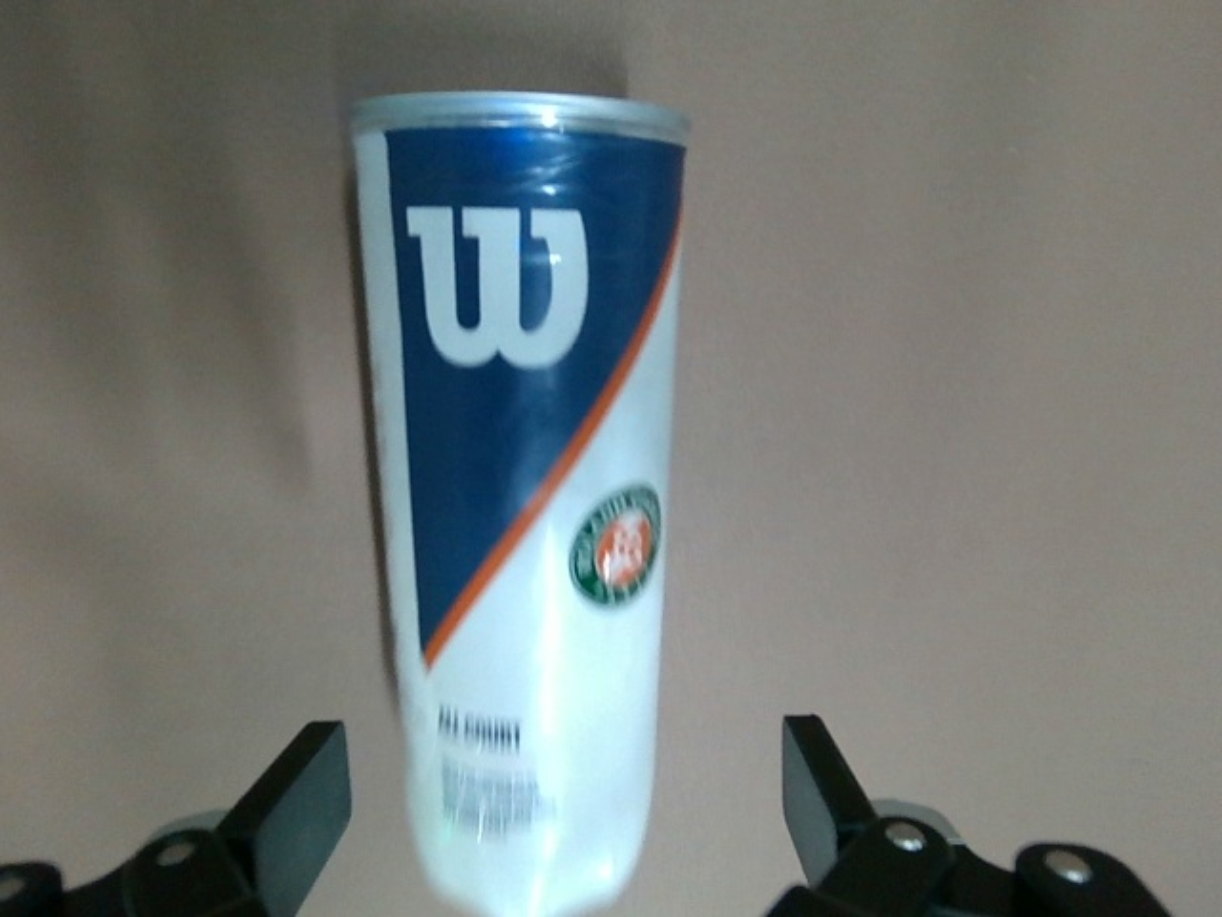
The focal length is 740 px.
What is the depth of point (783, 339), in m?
0.240
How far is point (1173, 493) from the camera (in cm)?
29.5
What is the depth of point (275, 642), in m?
0.241
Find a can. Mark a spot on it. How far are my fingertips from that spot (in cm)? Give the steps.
Where the fingertips would meet: at (566, 730), depth ≈ 16.4 cm
Can: at (520, 211), depth ≈ 15.0 cm
Forward = object depth − fingertip depth = 15.0 − 16.4 = -1.4 cm
Right of the fingertips ≈ -0.8 cm
Down from the fingertips ≈ -11.1 cm
Total distance = √(forward² + right² + down²) = √((-1.4)² + (-0.8)² + (-11.1)²) = 11.2 cm
